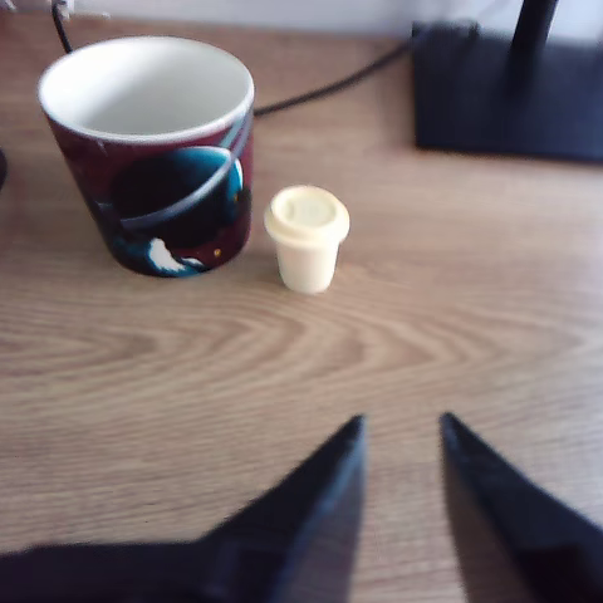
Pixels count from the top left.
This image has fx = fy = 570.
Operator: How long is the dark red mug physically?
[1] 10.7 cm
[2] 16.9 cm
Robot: 1
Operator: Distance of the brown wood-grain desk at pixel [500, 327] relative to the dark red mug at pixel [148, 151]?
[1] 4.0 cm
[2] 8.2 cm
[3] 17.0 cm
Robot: 3
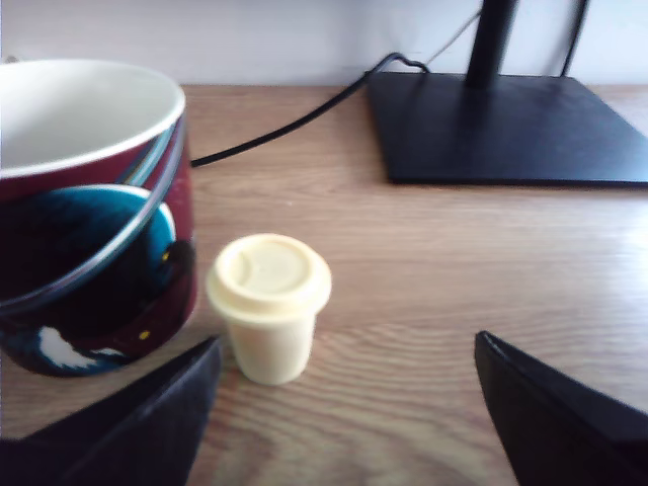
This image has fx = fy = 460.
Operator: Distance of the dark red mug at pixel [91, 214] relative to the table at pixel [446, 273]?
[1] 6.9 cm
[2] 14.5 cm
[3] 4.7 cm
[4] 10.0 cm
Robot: 2
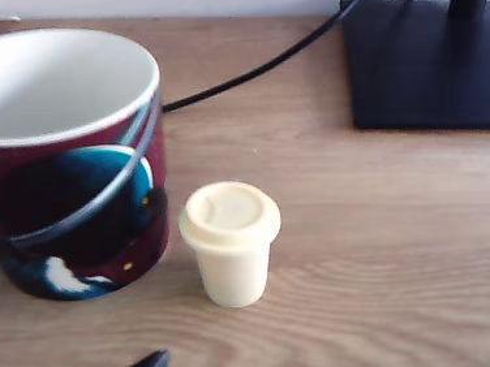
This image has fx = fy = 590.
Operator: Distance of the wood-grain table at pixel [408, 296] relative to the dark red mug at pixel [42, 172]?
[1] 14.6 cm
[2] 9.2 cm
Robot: 1
